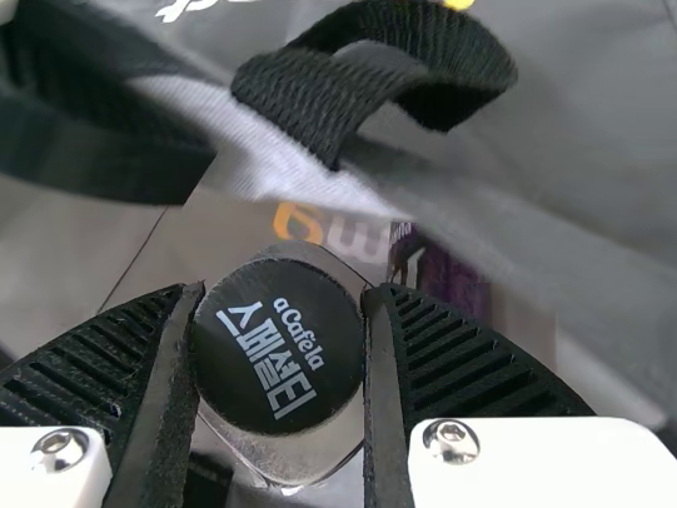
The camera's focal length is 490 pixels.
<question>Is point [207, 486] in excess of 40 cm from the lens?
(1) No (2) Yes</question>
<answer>1</answer>
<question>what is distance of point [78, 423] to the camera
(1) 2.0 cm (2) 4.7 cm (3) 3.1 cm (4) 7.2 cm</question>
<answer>4</answer>
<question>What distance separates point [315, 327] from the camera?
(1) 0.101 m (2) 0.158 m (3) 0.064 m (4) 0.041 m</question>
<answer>1</answer>
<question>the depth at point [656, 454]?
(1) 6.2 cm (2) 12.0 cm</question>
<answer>1</answer>
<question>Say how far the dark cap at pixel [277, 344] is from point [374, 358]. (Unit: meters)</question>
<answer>0.022 m</answer>
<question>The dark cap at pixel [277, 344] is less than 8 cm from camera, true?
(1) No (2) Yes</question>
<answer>1</answer>
